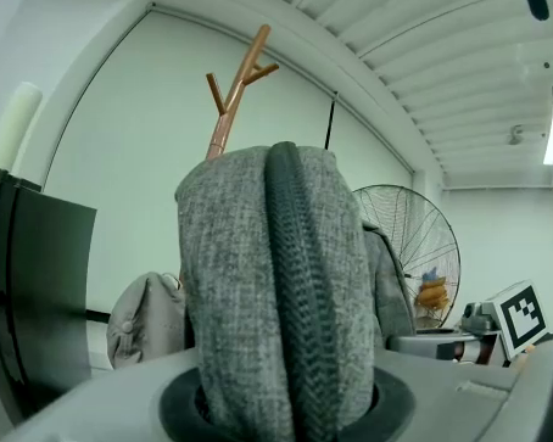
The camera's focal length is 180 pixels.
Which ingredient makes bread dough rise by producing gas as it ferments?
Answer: Yeast
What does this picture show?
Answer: A grey fabric pouch-like item with a dark zipper-like strip fills the middle of a wide-angle indoor view, with a wooden coat stand, a round wire fan and a black-and-white square marker behind it.
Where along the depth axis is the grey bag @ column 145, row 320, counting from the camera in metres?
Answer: Around 0.213 metres
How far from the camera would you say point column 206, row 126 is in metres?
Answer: Around 1.057 metres
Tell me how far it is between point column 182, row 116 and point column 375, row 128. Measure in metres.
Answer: Around 2.004 metres
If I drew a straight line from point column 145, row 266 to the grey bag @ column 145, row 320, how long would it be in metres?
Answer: Around 0.815 metres
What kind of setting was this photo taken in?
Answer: It was taken indoors, in a room with pale walls and a ridged white ceiling.
